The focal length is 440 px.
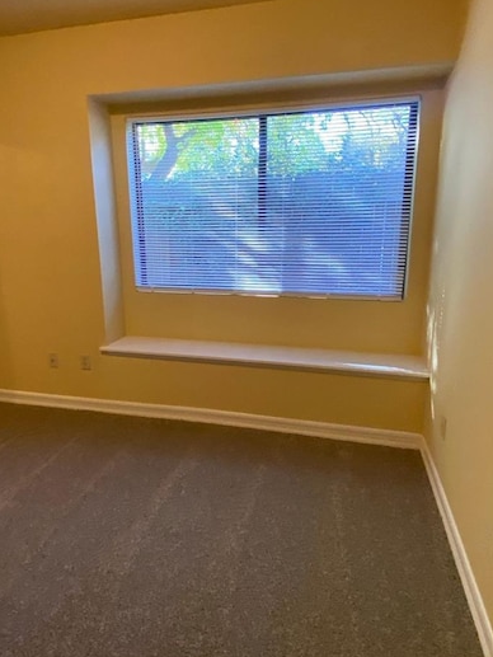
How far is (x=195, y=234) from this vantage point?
314 centimetres

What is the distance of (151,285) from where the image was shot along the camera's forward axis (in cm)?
333

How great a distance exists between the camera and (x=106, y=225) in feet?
10.0

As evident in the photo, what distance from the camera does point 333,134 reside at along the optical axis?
2781 millimetres

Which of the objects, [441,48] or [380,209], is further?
[380,209]

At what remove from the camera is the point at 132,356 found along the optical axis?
3117mm

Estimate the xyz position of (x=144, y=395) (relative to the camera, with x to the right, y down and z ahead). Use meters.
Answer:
(-0.76, 0.48, 3.21)

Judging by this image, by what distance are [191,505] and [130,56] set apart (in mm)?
2642

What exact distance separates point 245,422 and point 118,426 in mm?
888

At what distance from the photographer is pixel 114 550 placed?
1965 millimetres

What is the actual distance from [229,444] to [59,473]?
3.36 feet

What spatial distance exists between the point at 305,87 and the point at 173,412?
7.65ft

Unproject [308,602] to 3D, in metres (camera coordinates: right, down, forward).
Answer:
(0.22, 1.03, 1.74)

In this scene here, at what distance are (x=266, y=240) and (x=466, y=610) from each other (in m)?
2.21

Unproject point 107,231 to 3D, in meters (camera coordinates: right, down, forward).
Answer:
(-1.01, -0.70, 3.08)

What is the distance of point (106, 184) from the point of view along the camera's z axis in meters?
3.03

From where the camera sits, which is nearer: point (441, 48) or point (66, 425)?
point (441, 48)

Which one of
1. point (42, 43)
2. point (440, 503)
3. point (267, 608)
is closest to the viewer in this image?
point (267, 608)

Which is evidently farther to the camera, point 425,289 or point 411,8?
point 425,289

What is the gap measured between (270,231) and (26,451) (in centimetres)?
213

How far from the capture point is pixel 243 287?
3.16 meters

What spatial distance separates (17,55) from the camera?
2753mm

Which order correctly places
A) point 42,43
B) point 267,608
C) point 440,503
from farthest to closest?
point 42,43
point 440,503
point 267,608
